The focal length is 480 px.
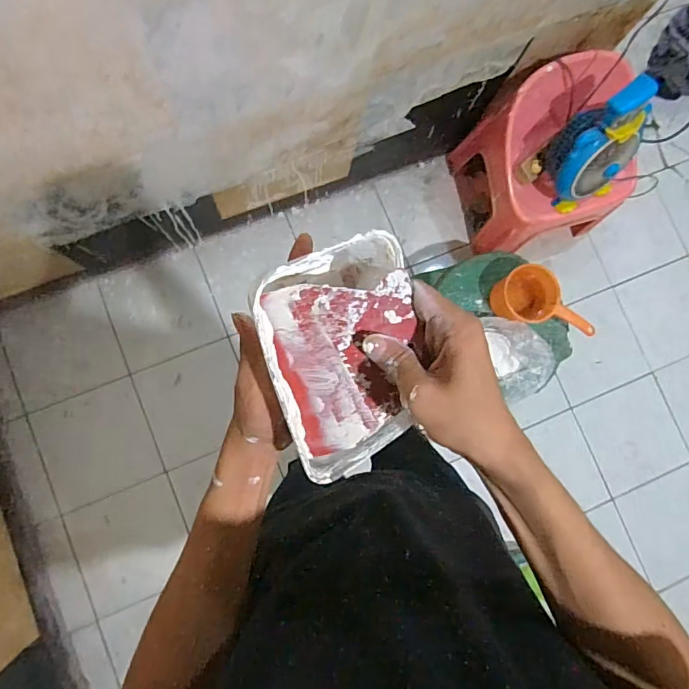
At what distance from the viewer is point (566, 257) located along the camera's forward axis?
4.807 ft

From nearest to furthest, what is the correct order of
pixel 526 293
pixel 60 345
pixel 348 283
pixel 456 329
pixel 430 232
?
pixel 456 329 < pixel 348 283 < pixel 526 293 < pixel 60 345 < pixel 430 232

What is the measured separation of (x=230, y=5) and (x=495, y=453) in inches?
28.41

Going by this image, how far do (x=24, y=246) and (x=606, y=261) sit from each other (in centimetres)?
157.8

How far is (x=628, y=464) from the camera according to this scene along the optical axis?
1455 millimetres

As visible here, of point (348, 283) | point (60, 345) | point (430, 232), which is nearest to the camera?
point (348, 283)

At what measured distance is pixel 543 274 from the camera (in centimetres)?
114.7

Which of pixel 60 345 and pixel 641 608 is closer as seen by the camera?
pixel 641 608

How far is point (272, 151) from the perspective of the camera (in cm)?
111.0

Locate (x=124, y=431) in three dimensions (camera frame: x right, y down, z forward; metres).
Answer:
(-0.617, 0.245, 1.346)

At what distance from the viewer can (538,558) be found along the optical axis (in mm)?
338

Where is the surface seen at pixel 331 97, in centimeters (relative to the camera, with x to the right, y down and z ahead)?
(-2.8, -52.0, 99.7)

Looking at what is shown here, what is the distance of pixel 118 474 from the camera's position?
1324 millimetres

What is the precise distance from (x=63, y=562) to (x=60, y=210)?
893 mm

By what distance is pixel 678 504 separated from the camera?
1.45 metres

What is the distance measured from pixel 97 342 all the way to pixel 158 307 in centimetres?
19.2

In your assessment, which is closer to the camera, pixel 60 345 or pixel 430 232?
pixel 60 345

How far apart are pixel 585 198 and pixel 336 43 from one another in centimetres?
75.6

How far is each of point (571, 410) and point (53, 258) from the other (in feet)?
4.93

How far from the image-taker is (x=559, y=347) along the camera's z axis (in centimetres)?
121.6

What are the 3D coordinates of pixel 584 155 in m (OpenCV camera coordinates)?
(0.559, -0.439, 1.101)

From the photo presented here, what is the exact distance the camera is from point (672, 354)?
1452 mm

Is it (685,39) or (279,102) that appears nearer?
(279,102)
